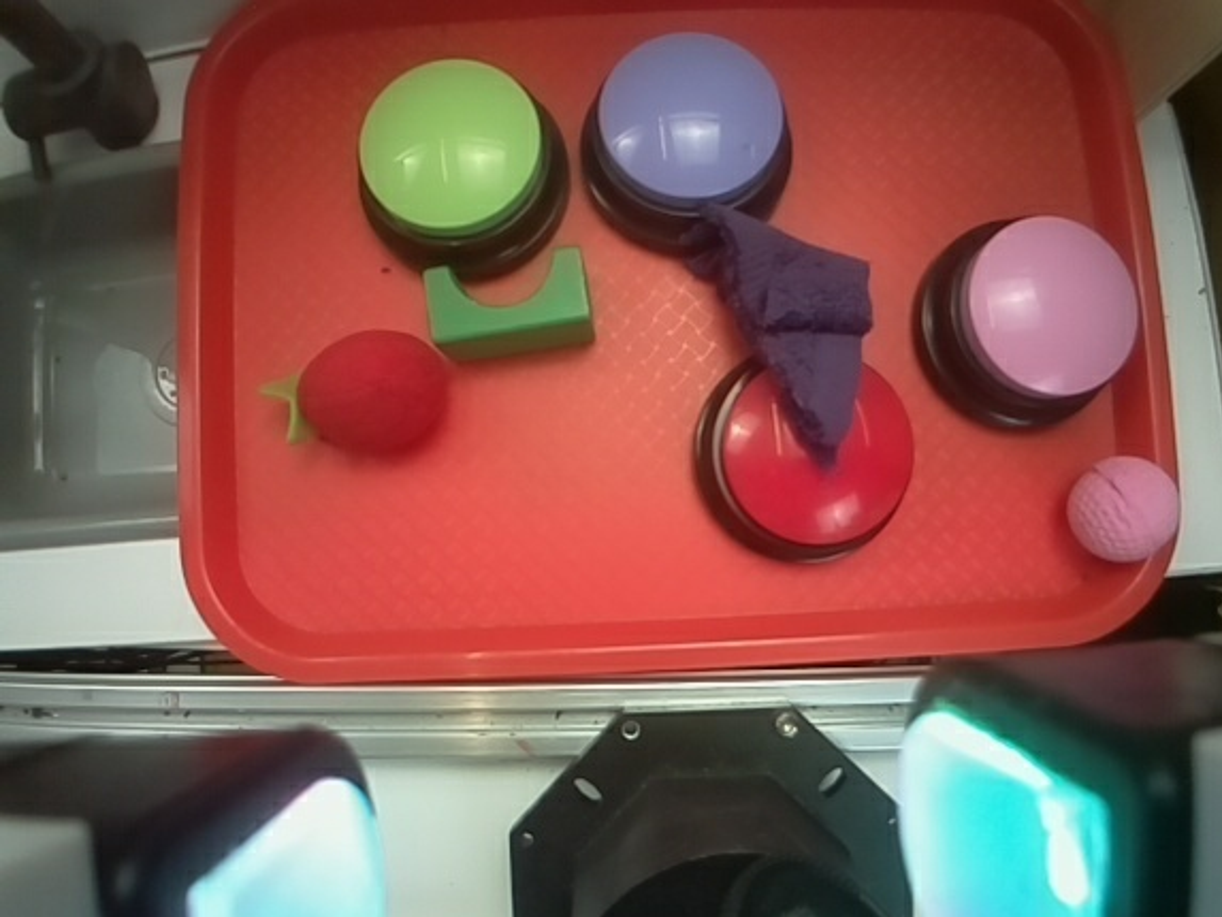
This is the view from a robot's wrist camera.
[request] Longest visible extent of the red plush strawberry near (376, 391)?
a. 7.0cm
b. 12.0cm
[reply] a
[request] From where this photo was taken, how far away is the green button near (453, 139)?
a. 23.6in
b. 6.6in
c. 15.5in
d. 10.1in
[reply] d
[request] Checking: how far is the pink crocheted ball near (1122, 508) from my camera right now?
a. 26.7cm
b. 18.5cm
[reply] a
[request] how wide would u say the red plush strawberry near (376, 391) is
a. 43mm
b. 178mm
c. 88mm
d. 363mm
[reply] a
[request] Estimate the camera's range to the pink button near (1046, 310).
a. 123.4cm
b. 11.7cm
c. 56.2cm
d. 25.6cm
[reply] d
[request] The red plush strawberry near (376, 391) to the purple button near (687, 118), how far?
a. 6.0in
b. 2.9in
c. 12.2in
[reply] a
